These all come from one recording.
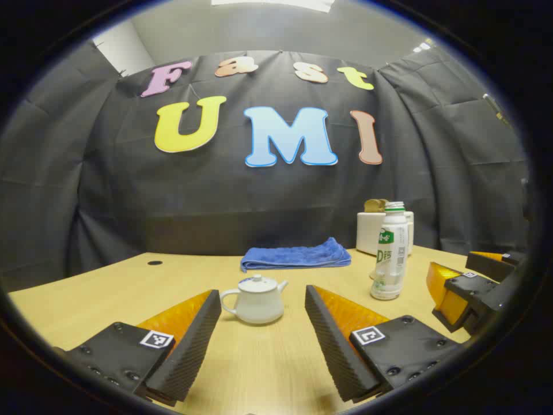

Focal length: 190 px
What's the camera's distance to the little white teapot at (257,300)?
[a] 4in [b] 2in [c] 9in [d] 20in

c

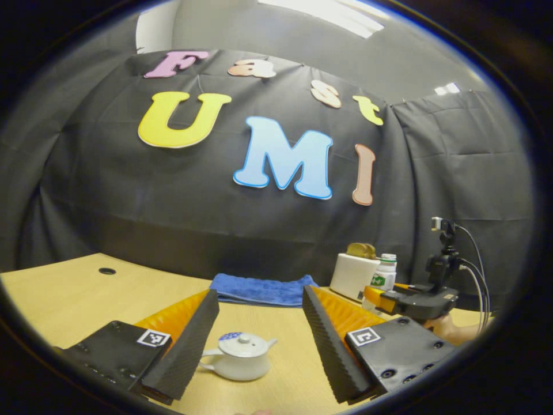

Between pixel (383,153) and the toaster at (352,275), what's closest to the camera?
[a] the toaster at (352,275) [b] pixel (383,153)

a

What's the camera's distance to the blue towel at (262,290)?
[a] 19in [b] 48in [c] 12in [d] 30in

a

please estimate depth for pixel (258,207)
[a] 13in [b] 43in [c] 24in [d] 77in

c

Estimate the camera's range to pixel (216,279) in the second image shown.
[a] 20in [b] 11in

a

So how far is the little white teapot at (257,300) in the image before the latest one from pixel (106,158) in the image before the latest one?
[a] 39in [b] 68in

a

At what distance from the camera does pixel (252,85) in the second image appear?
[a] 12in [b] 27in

b

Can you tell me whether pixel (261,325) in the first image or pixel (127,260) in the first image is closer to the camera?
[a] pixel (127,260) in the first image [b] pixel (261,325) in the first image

b

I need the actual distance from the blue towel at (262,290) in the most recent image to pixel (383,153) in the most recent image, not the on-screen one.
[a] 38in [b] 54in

a

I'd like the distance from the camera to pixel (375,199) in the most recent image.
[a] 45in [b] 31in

b

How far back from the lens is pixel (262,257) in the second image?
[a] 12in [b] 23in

b

